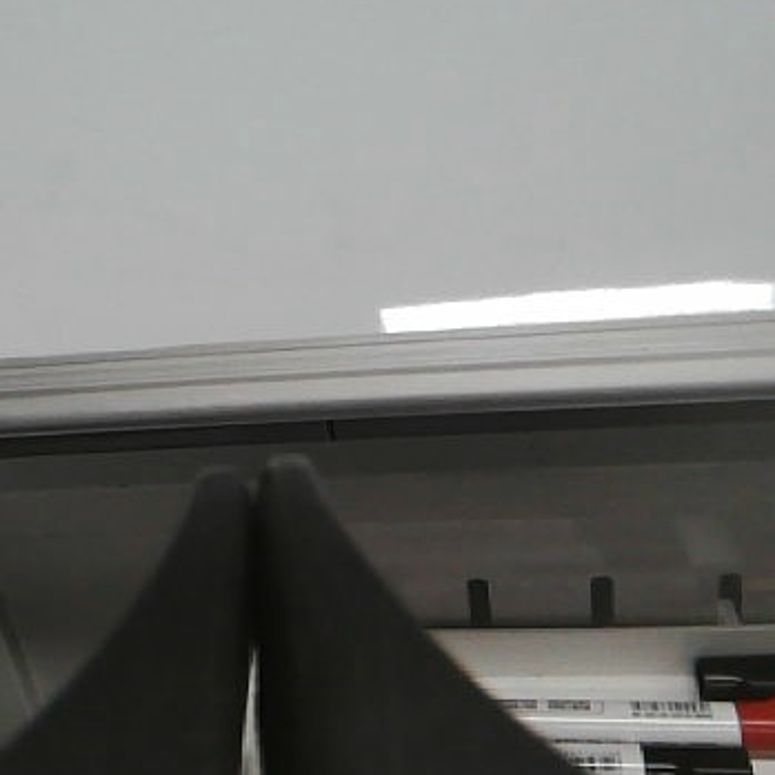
Question: How far off is the marker at 773,727 from the fingertips in each gripper direction? Measure in millimeters. A rough figure will do. Answer in a sentence.
Answer: Reaching the marker at 773,727 means the fingers travel 156 mm to the right, 179 mm down and 156 mm forward.

